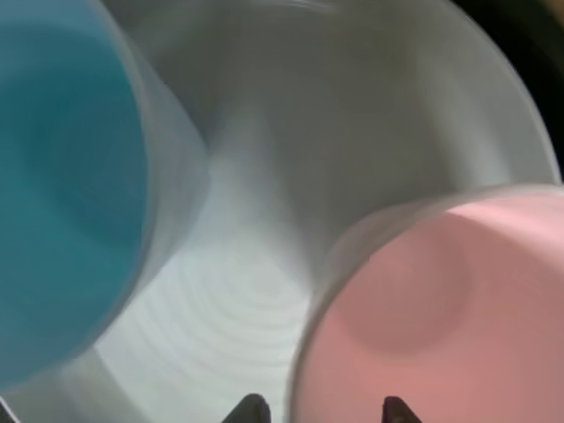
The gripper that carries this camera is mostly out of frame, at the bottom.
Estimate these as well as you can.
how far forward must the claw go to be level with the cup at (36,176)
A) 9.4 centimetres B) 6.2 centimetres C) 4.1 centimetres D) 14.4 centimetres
B
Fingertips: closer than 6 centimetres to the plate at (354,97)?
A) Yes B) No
B
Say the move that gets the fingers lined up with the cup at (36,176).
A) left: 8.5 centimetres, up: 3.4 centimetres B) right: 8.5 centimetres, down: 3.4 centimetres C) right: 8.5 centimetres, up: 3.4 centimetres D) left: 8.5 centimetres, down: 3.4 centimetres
A
